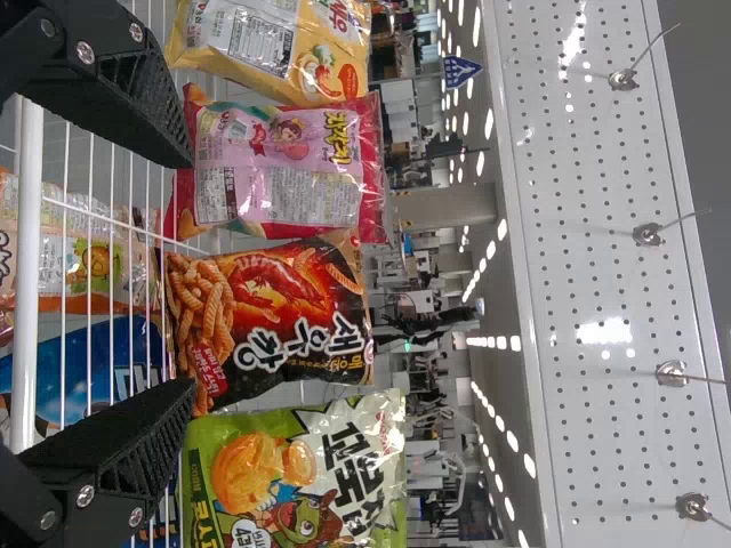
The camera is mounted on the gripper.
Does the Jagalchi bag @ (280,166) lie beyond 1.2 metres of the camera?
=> no
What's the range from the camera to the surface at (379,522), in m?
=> 0.457 metres
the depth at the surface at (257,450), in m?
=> 0.429 metres
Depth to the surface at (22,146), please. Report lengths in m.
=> 0.293 metres
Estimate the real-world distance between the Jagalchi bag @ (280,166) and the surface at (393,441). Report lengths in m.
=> 0.316 metres
